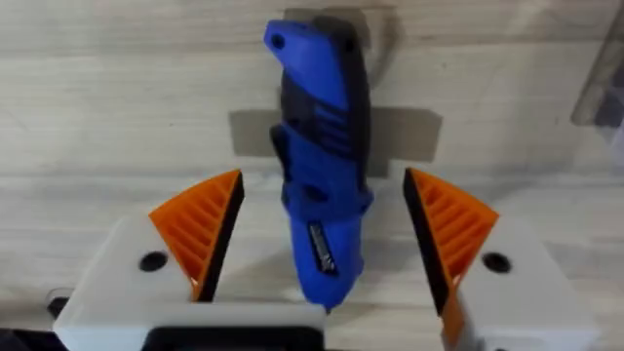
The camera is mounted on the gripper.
- how much farther is the point at (462,164) compared to the point at (361,59)
(in inches)
- Around 1.5 in, I think.
- Work out how far the point at (470,103) is from the camera's viewpoint. (in inches)
- I'd say 8.1 in.
- Report the depth value at the point at (435,324). (in inches)
- 12.4 in, roughly.
- What distance separates the point at (470,103) from the point at (432,74) in inches?
- The distance is about 1.1 in.
- From this vantage point, how far off is the point at (560,162) in inches?
- Estimated at 8.6 in.
- How far does the camera sit from the point at (432,74) in inches?
- The point at (432,74) sits about 7.9 in away.
